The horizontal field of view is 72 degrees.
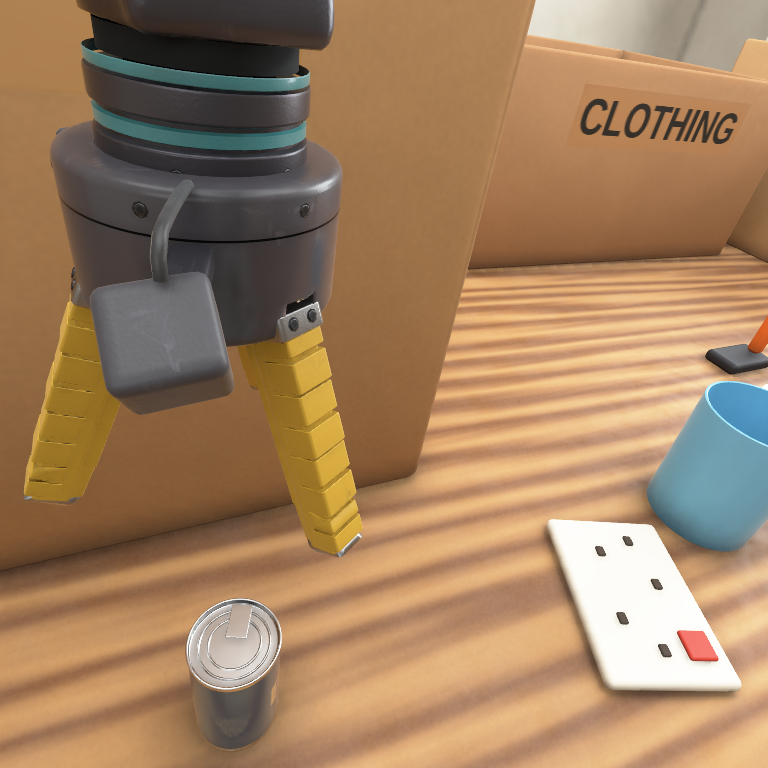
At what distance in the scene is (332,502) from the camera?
20.2 cm

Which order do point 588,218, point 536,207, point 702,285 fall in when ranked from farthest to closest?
point 702,285, point 588,218, point 536,207

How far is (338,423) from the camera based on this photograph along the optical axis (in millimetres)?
199

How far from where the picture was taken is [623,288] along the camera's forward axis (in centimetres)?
120.0

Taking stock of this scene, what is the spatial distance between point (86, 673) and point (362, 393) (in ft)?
1.05

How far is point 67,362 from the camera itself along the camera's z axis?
18.5 centimetres

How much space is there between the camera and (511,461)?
68.0 centimetres

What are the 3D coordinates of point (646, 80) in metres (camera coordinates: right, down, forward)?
(0.520, -0.601, 1.049)

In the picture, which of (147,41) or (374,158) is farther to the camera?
(374,158)

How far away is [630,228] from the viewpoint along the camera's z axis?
1.28m

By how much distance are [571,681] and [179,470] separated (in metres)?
0.39

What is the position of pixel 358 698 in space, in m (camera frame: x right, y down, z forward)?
(-0.021, 0.253, 0.427)

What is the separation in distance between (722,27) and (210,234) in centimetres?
470.2

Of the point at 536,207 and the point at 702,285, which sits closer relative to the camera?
the point at 536,207

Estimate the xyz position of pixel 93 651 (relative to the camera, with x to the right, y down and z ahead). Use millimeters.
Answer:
(-234, 215, 426)

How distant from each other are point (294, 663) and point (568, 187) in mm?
1057

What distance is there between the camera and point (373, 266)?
43.2 centimetres

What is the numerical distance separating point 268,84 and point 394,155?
26.0 cm

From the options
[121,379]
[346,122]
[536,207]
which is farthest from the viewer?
[536,207]

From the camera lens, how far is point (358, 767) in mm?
389

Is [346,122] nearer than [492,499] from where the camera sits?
Yes

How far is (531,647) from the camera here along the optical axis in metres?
0.48

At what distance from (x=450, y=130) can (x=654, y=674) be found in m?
0.48
